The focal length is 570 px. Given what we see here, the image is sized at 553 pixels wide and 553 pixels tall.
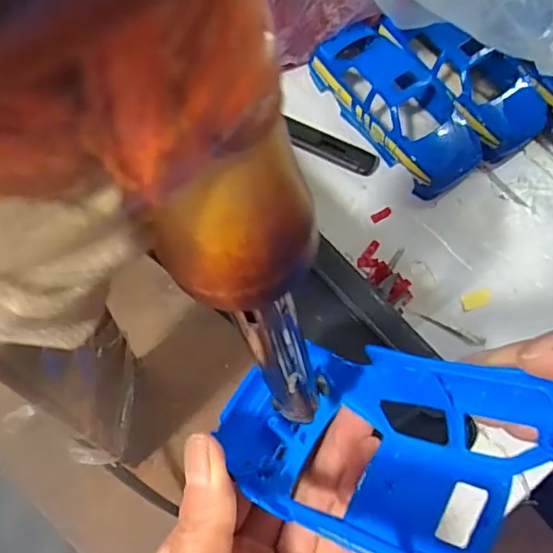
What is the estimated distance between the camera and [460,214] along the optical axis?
0.37 metres

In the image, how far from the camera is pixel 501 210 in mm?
369

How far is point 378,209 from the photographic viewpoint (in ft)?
1.22

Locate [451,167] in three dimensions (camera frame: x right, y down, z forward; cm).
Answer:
(11.1, -7.0, 36.7)

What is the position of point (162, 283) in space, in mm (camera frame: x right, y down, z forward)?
(-49, 3, 242)

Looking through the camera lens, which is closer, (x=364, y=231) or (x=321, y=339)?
(x=321, y=339)

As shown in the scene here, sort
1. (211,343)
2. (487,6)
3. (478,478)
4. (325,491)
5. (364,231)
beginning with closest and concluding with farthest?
(478,478) < (325,491) < (211,343) < (487,6) < (364,231)

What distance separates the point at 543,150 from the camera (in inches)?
15.34

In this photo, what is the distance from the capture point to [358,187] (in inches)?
14.90

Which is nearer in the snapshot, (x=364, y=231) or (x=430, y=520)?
(x=430, y=520)

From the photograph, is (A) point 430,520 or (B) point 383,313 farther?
(B) point 383,313

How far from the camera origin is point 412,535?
0.16 meters

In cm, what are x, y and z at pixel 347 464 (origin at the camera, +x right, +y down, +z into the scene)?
(2.4, 6.4, 19.3)

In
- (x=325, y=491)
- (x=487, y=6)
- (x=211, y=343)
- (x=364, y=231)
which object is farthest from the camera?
(x=364, y=231)

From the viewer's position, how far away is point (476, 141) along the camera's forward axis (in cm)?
37.2

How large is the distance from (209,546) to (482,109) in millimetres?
340

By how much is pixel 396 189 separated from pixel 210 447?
0.843 feet

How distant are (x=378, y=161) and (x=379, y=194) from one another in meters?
0.02

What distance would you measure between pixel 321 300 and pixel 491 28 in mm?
171

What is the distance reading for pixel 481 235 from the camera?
1.188 feet

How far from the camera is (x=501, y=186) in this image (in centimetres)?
37.9

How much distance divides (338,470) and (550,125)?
30.7 centimetres

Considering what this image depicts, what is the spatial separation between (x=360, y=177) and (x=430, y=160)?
4.6cm
